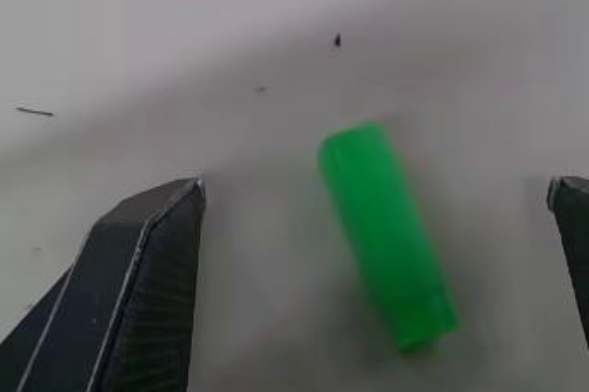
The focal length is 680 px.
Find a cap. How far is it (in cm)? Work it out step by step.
Pixel: (387, 233)
Opposite edges: (347, 131), (428, 343)
Apparent size = sqrt((428 - 347)**2 + (343 - 131)**2) = 227 px
Real size ~ 3.3 cm
Distance from the camera = focal length * real size / apparent size = 680 * 3.3 / 227 = 9.9 cm
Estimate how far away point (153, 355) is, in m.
0.071
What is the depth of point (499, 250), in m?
0.110
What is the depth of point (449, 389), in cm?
9.9
